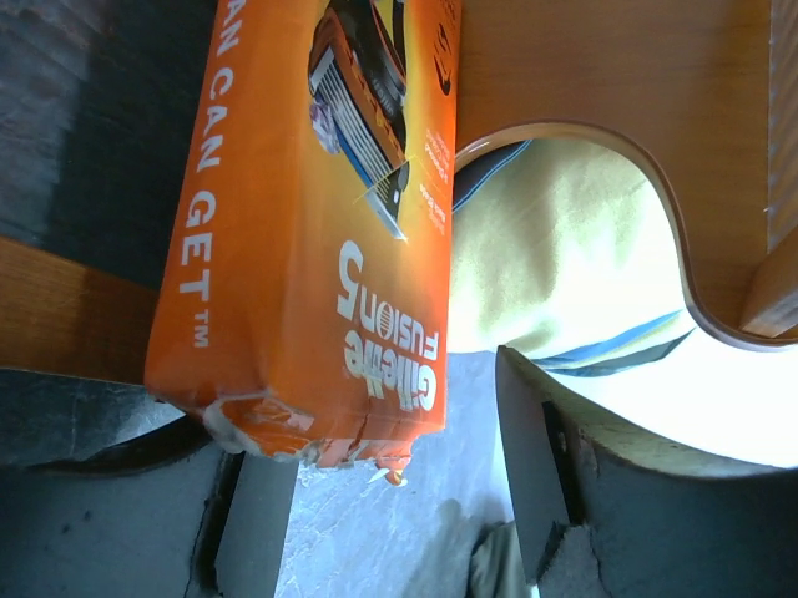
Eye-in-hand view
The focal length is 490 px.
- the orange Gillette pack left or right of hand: Left.
